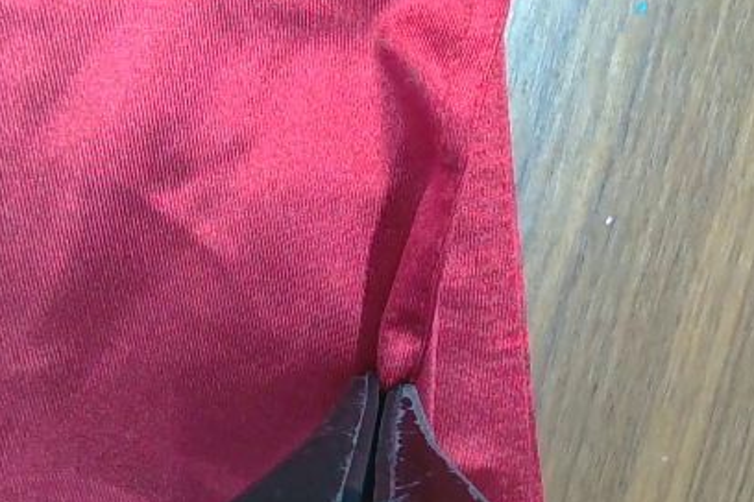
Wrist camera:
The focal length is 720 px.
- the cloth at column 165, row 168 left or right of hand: Left
